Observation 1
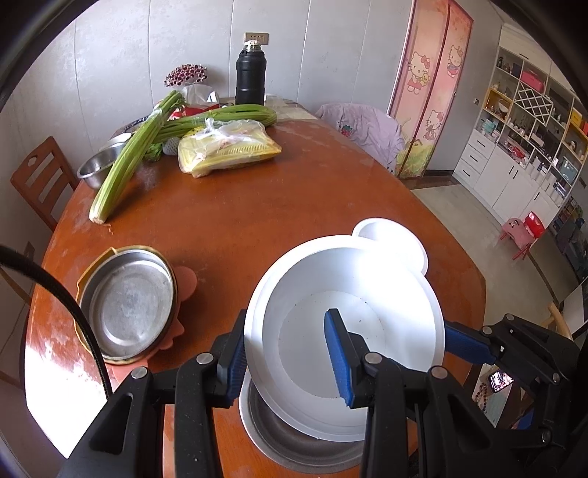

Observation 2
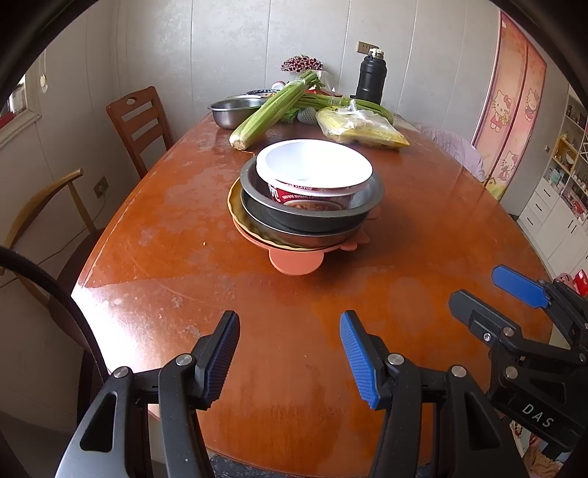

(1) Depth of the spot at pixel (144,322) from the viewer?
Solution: about 16.6 centimeters
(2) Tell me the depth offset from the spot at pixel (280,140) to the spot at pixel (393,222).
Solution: about -16.5 centimeters
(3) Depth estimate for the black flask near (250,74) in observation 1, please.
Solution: about 53.9 centimeters
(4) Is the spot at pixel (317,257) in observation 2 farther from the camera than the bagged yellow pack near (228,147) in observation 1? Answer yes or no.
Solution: no
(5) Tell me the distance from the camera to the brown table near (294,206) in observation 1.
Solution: about 37.7 centimeters
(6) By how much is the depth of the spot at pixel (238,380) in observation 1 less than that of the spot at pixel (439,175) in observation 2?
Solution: 34.7 centimeters
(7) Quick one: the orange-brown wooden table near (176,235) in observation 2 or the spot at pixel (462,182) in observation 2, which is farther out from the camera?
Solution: the spot at pixel (462,182) in observation 2
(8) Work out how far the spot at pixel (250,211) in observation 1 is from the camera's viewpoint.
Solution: about 35.9 centimeters
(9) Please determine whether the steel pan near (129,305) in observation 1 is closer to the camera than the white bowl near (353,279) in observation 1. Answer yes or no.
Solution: no
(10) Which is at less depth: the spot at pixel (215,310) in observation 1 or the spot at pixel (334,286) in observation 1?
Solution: the spot at pixel (334,286) in observation 1
